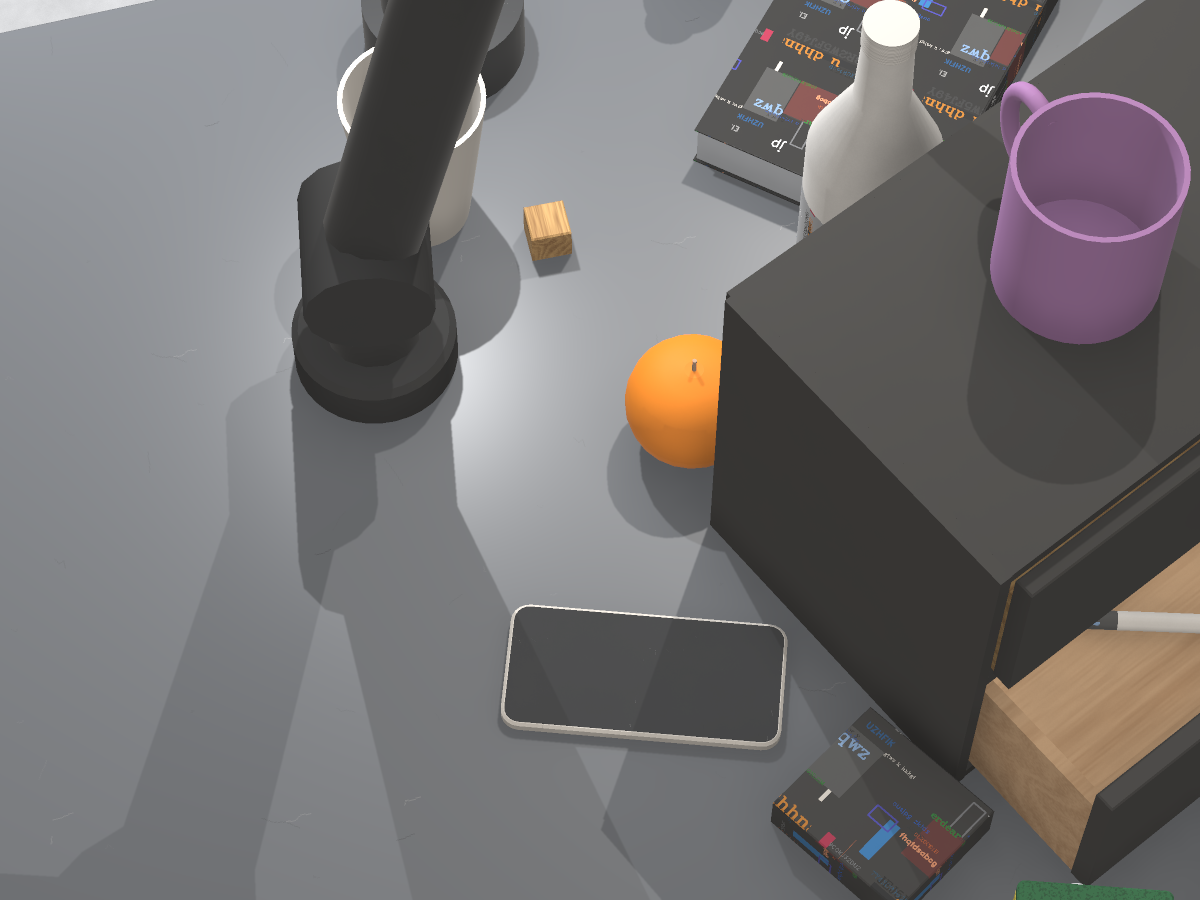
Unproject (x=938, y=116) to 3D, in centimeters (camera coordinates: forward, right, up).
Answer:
(205.6, 20.6, 20.3)

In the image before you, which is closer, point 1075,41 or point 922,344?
point 922,344

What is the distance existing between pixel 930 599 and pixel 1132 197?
232 mm

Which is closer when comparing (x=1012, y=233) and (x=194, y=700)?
(x=1012, y=233)

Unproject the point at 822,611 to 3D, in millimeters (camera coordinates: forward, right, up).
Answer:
(1887, 124, -90)

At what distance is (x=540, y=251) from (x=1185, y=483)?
1.597ft

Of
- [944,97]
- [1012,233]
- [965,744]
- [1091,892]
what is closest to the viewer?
[1091,892]

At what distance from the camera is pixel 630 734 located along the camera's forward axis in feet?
6.182

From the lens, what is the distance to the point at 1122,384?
1.718 metres

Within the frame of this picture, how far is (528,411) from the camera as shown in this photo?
1.993 metres

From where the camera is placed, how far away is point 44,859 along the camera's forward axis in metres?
1.855

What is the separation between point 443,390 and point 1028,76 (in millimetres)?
427

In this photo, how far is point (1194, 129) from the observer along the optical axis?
1.794 meters

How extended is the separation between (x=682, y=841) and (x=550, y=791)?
7.9cm

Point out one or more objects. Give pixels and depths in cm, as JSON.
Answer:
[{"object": "box", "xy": [881, 813], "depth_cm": 183.9}, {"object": "phone", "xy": [645, 677], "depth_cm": 190.0}]

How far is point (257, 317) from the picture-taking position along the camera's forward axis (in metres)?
2.024

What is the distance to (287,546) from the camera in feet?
6.395

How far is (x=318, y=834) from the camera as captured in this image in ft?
6.109
